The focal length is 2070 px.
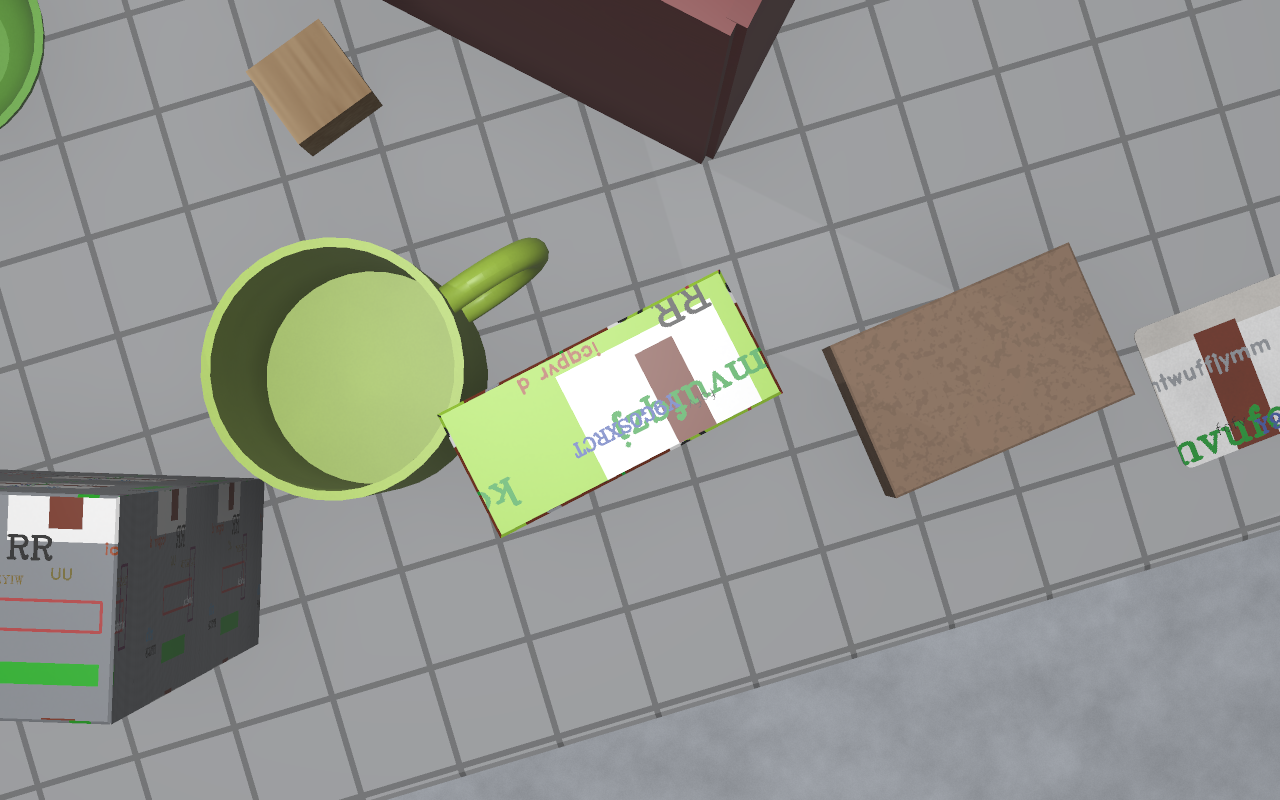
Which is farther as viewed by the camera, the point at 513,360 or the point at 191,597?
the point at 513,360

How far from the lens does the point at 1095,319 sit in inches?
28.25

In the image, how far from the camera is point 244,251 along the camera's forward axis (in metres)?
0.752

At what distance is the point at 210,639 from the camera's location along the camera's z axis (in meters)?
0.664

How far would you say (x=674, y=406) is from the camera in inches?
22.00

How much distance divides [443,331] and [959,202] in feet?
0.634

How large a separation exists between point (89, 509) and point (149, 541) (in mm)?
38

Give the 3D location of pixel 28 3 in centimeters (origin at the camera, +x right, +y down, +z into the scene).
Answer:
(-21.6, -14.0, 73.1)

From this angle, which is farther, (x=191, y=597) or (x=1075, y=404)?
(x=1075, y=404)

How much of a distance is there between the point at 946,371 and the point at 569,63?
16.9 cm

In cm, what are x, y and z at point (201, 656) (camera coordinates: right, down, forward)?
(-13.8, 8.1, 65.1)

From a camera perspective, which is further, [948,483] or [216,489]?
[948,483]

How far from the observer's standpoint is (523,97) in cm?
75.3

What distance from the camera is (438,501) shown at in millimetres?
751

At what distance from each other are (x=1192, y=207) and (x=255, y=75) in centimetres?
34.0

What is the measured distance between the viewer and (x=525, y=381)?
0.559 meters

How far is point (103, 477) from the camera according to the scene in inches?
27.41

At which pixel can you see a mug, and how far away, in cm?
(350, 363), 74.8 cm
